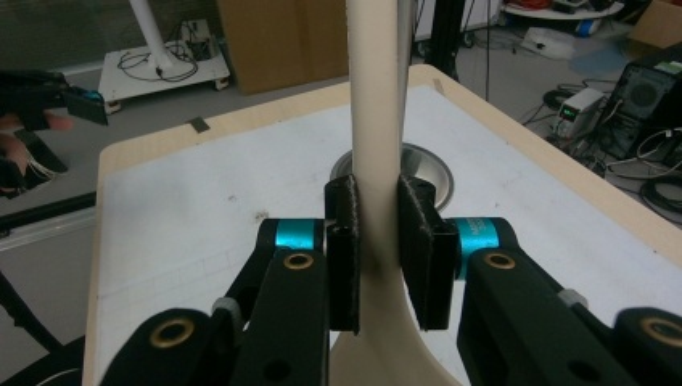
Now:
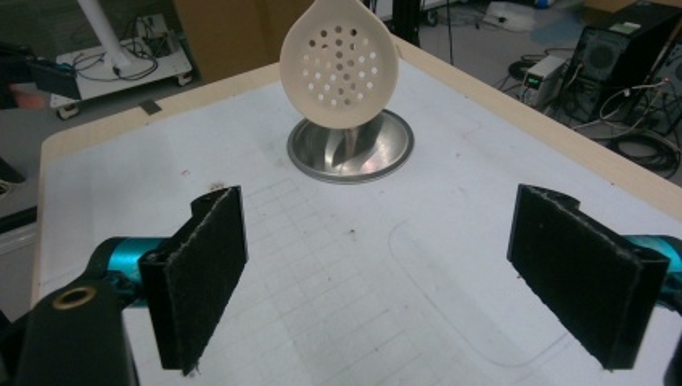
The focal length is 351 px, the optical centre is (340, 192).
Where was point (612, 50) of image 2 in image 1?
[655, 89]
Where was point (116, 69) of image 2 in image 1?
[159, 70]
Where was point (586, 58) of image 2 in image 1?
[627, 95]
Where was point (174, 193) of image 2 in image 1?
[221, 219]
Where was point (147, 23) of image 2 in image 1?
[191, 28]
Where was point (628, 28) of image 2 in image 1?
[674, 68]
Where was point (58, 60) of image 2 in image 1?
[106, 57]
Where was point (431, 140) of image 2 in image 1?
[471, 187]
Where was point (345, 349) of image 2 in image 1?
out of view
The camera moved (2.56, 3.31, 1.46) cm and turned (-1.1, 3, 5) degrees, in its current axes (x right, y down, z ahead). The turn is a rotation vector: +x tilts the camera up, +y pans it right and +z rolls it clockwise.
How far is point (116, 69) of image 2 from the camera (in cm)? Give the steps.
Same point in image 1: (159, 70)
Lens distortion: small
Corrected for the turn = (159, 70) rotated by (1.1, -3, -5) degrees = (123, 76)
Shift in x = 123 - 116 = 7 px, too small to triangulate
Depth ~ 187.2 cm
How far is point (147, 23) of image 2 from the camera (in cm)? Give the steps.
Same point in image 1: (191, 28)
Lens distortion: small
Corrected for the turn = (191, 28) rotated by (1.1, -3, -5) degrees = (153, 30)
Shift in y = 30 - 23 = 7 px, too small to triangulate
Depth ~ 203.0 cm
